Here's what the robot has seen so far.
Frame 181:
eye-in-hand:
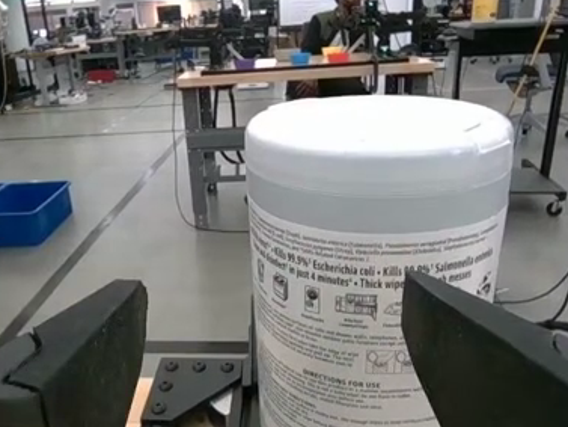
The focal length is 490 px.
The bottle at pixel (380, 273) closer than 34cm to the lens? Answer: yes
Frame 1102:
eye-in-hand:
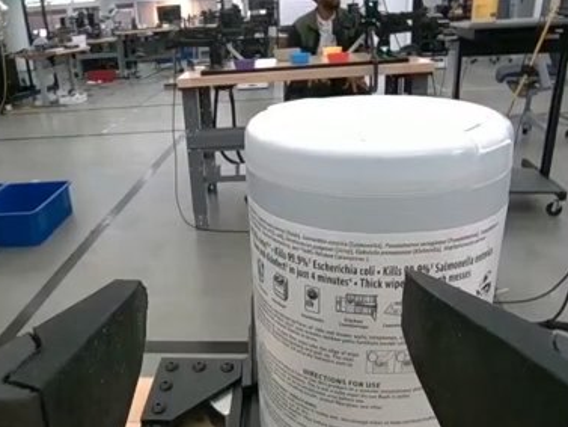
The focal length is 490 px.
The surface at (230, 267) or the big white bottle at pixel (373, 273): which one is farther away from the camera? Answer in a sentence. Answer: Of the surface at (230, 267) and the big white bottle at pixel (373, 273), the more distant from the viewpoint is the surface at (230, 267).
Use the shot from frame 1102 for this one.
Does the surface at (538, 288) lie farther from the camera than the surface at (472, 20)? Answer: no
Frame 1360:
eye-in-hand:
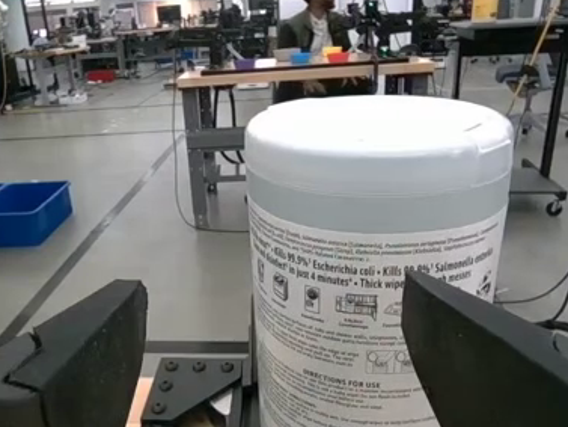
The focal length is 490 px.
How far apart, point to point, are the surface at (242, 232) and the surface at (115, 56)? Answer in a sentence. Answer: The estimated distance from the surface at (115, 56) to the surface at (242, 232) is 385.6cm.
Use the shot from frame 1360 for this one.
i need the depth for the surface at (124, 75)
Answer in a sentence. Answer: The surface at (124, 75) is at a depth of 569.7cm.
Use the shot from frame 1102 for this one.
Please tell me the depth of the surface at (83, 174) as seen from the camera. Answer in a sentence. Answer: The z-distance from the camera to the surface at (83, 174) is 329.5cm.
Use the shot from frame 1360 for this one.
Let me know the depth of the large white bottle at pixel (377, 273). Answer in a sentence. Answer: Looking through the camera, the large white bottle at pixel (377, 273) is about 17.7cm away.
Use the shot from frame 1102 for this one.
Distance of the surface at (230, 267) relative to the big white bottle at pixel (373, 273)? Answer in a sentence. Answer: The distance separating the big white bottle at pixel (373, 273) and the surface at (230, 267) is roughly 200.5cm.
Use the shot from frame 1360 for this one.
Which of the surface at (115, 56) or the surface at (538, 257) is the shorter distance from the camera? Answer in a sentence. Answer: Of the two, the surface at (115, 56) and the surface at (538, 257), the one nearest the camera is the surface at (538, 257).
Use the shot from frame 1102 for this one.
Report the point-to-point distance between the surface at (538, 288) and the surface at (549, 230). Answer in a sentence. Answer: The direct distance between the surface at (538, 288) and the surface at (549, 230) works out to 56.5cm.
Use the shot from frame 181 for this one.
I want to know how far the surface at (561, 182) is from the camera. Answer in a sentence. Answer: The surface at (561, 182) has a depth from the camera of 294.2cm.
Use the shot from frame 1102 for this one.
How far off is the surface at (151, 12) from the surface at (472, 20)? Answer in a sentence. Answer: The distance of the surface at (472, 20) from the surface at (151, 12) is about 384.8cm.
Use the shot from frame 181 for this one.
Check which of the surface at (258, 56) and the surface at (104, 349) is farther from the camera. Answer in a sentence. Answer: From the camera's viewpoint, the farther of the surface at (258, 56) and the surface at (104, 349) is the surface at (258, 56).
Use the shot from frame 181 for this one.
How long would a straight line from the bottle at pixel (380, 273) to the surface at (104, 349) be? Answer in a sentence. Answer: The bottle at pixel (380, 273) and the surface at (104, 349) are 11.8cm apart.
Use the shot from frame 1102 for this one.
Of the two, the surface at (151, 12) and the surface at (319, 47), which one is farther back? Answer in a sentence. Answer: Of the surface at (151, 12) and the surface at (319, 47), the more remote from the camera is the surface at (151, 12).
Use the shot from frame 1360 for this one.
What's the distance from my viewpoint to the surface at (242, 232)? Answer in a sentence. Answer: The z-distance from the camera to the surface at (242, 232) is 247.3cm.
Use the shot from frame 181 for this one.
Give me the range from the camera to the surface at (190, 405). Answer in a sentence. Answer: The depth of the surface at (190, 405) is 31.1cm.
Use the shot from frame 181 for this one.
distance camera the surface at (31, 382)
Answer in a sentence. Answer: Relative to the camera, the surface at (31, 382) sits at a depth of 5.7cm.
